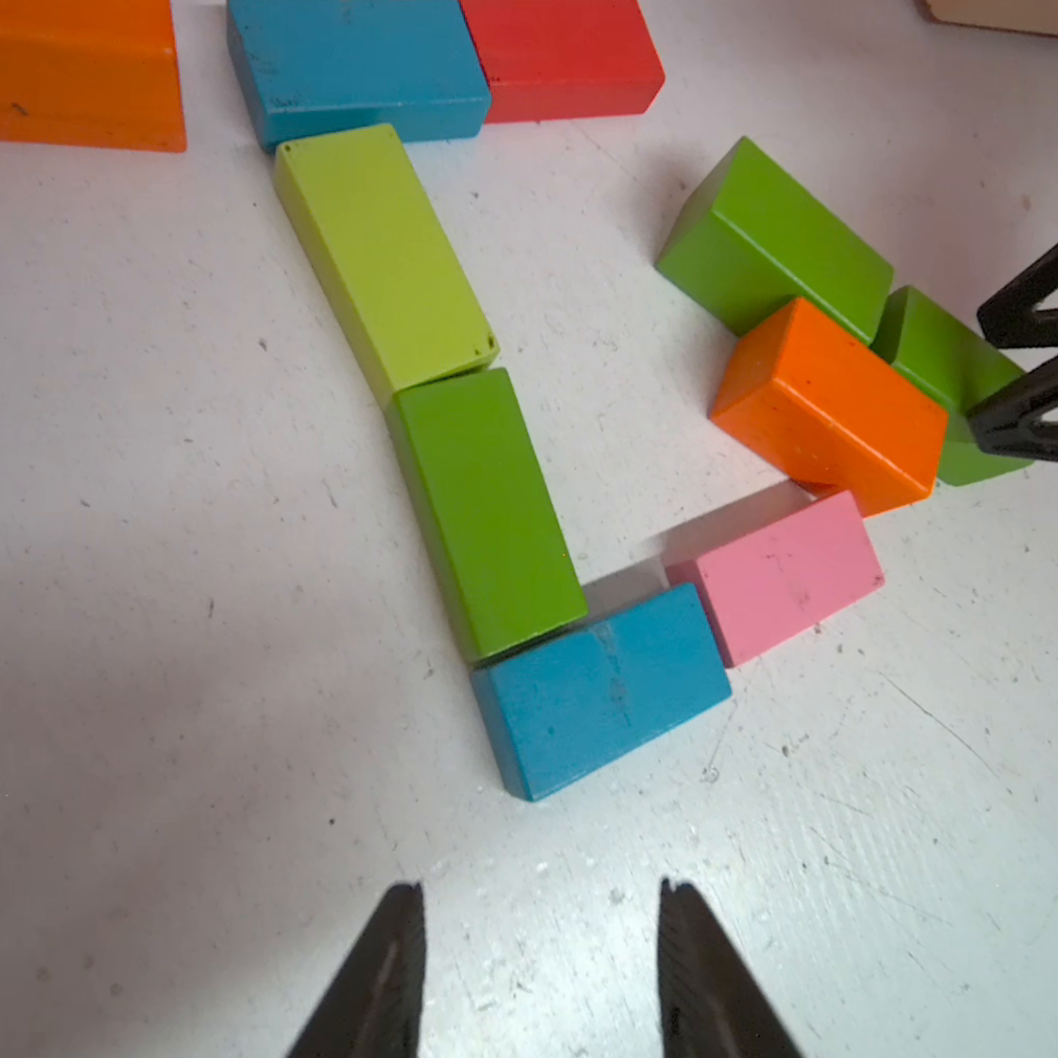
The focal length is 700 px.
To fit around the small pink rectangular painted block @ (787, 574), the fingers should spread 2.8 centimeters.
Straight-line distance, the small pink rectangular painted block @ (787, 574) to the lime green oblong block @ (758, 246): 8.4 centimeters.
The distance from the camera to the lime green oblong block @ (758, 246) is 19.2 centimeters.
